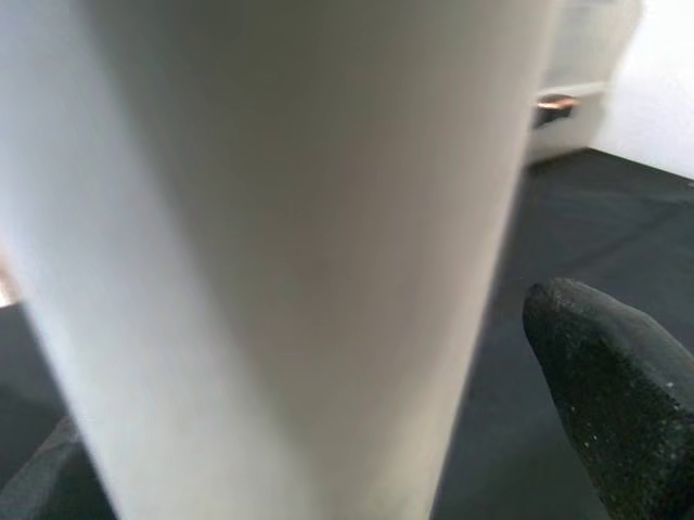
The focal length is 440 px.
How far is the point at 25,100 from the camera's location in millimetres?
64

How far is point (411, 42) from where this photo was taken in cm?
6.4

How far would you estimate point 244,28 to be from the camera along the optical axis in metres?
0.06

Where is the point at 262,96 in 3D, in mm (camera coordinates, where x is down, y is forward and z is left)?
(-24, 64, 13)

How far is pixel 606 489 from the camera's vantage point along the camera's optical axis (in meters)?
0.07

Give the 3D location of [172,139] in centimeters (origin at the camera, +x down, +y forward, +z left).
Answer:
(-1.7, 6.2, 2.6)

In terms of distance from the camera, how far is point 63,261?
0.06 meters

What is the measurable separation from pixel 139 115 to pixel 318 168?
0.091 feet

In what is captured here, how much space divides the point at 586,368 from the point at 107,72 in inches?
3.49

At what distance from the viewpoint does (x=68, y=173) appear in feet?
0.21

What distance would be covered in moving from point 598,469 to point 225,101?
7.9cm

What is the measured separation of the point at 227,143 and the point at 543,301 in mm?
67

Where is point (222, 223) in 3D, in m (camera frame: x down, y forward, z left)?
(-0.004, 0.052, 0.016)

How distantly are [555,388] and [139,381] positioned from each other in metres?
0.07

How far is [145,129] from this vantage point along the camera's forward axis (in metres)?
0.06

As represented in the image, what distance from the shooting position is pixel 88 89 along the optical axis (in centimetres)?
6.2

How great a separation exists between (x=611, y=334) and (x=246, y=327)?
5.8 centimetres

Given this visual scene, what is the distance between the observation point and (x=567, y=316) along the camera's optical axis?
81 mm
